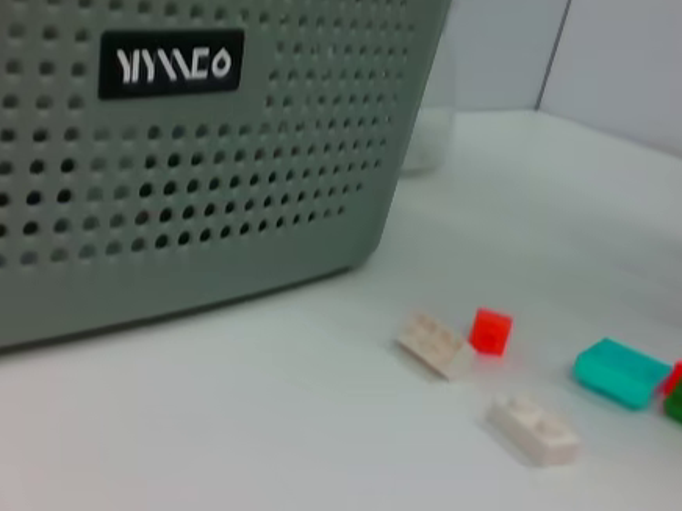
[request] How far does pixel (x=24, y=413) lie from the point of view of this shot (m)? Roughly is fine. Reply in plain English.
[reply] From the lens, pixel (x=24, y=413) is about 0.29 meters away.
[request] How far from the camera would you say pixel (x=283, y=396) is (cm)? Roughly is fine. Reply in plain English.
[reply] The depth of pixel (x=283, y=396) is 34 centimeters.
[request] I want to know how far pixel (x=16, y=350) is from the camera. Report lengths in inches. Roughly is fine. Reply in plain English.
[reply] Pixel (x=16, y=350) appears at a camera distance of 13 inches.
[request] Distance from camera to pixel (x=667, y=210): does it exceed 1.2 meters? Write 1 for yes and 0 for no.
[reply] 0
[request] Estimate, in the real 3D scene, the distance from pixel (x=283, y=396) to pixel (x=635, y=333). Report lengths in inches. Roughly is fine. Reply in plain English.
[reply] The distance from pixel (x=283, y=396) to pixel (x=635, y=333) is 8 inches.
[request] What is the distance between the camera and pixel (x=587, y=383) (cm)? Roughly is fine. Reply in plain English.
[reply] The distance between the lens and pixel (x=587, y=383) is 39 centimeters.
